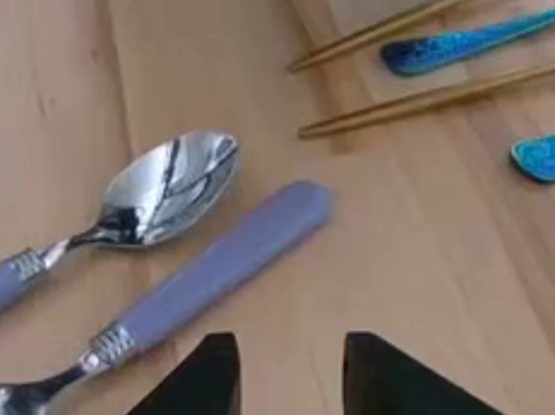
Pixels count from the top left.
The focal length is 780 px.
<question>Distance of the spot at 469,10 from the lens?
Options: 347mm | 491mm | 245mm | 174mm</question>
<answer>347mm</answer>
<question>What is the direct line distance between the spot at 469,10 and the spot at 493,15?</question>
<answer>10mm</answer>
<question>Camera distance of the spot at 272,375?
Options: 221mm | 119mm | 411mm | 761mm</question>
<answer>221mm</answer>
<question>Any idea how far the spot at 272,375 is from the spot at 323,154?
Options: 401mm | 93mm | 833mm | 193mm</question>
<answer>93mm</answer>
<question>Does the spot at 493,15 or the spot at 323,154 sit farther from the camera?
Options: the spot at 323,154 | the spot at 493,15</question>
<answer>the spot at 493,15</answer>
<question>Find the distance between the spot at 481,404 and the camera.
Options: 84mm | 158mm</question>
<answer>84mm</answer>
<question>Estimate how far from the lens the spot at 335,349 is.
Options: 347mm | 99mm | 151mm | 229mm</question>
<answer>229mm</answer>
